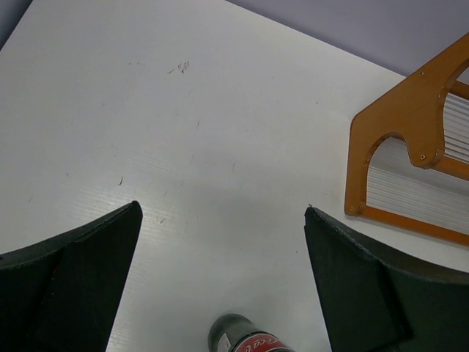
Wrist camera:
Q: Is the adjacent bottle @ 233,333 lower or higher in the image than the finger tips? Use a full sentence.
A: In the image, the adjacent bottle @ 233,333 appears lower than the finger tips.
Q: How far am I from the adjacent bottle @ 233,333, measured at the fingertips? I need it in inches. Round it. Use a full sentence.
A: The Euclidean distance from the gripper fingertips to the adjacent bottle @ 233,333 is 9 inches.
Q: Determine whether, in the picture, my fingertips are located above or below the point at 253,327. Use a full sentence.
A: The fingertips appear above the point at 253,327 in the picture.
